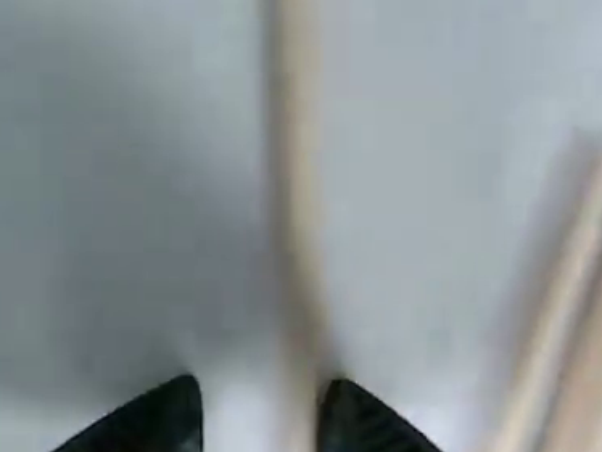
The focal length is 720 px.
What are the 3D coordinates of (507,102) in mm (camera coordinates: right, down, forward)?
(37, -22, 138)

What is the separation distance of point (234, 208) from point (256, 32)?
0.100 ft

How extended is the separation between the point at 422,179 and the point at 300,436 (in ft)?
0.187

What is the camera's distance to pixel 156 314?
0.134m

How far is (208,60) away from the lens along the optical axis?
4.92 inches

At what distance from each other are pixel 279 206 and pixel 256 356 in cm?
3.0

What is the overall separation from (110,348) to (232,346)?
0.077 ft

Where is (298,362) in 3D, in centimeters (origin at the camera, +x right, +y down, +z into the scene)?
(0.0, 2.7, 14.2)

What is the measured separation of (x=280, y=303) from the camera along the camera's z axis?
0.138 metres

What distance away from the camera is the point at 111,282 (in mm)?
131

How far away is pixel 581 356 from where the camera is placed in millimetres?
153

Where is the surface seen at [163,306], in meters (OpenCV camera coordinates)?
(-0.026, 0.015, 0.134)

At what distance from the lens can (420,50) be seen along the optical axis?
0.432 ft

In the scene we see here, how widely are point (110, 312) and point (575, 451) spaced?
102 millimetres

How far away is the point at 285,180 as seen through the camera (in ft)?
0.435

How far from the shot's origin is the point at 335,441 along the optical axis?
12.0 centimetres

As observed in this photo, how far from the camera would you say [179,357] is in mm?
137

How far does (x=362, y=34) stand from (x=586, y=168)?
0.051m
